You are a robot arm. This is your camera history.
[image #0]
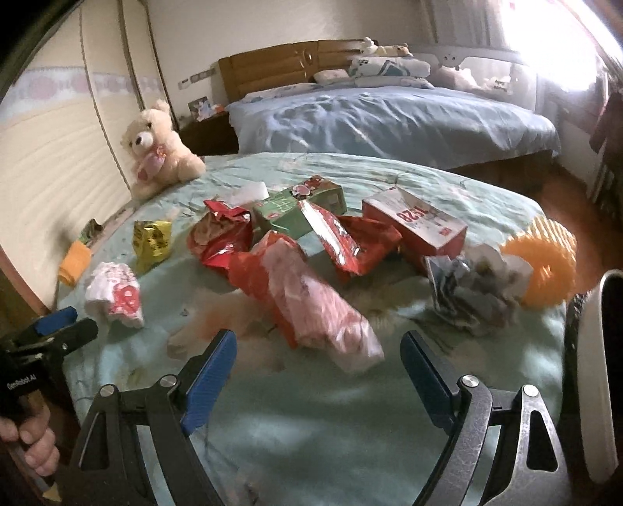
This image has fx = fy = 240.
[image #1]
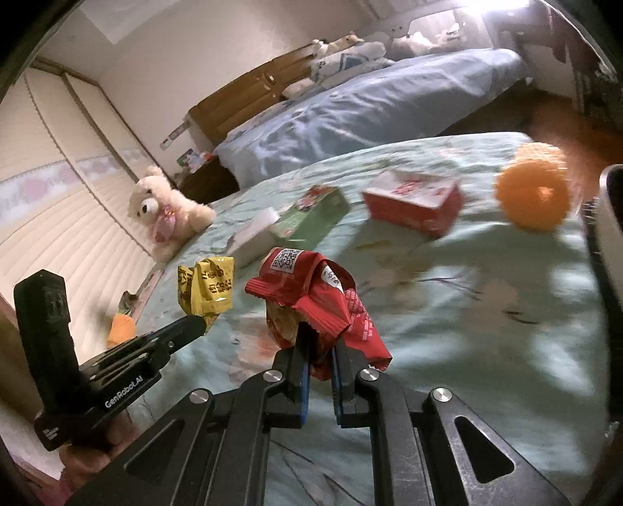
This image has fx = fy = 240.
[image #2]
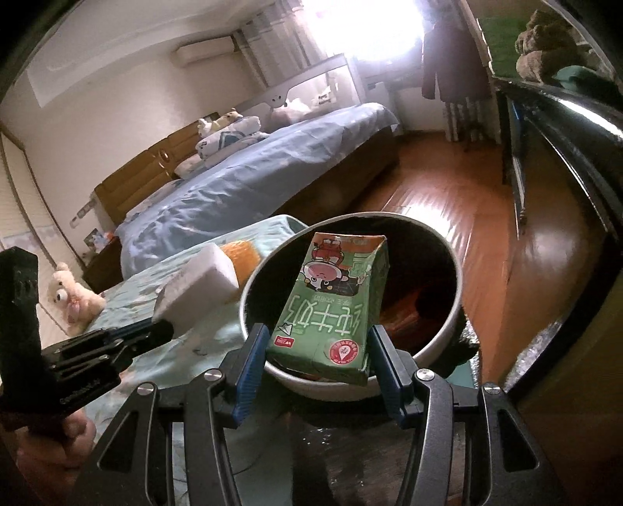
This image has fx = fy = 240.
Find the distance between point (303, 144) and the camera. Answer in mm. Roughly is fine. 978 mm.
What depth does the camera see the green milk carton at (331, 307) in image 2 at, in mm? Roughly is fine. 121 mm.
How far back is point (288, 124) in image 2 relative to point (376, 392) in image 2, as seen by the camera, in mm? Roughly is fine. 1900 mm.
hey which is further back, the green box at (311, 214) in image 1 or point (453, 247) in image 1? The green box at (311, 214) in image 1.
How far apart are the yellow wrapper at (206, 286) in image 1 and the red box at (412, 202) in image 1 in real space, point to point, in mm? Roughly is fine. 184 mm.
